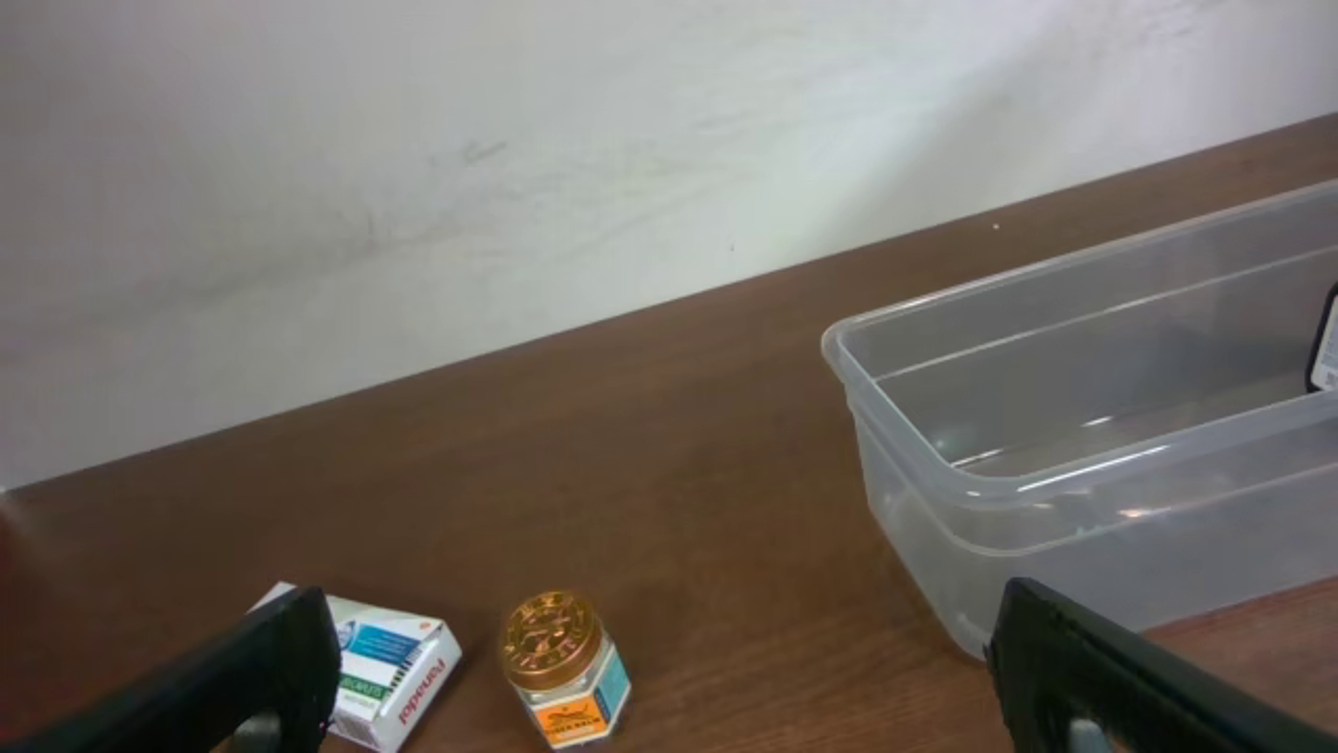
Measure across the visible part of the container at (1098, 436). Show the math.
True size: about 15.9 cm
Edge pixels: (1077, 255), (1178, 617)
Apparent size = sqrt((1178 - 1077)^2 + (617 - 255)^2) = 376 px
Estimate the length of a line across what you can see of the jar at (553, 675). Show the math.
True size: about 3.9 cm
Edge pixels: (520, 695), (612, 641)
Apparent size = sqrt((612 - 520)^2 + (695 - 641)^2) = 107 px
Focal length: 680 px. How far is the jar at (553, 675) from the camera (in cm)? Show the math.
Distance = focal length * true size / apparent size = 680 * 3.9 / 107 = 24.8 cm
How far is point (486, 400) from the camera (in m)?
0.548
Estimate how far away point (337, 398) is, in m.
0.619
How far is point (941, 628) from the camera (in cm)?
28.4
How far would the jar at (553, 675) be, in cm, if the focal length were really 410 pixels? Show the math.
Distance = focal length * true size / apparent size = 410 * 3.9 / 107 = 14.9 cm
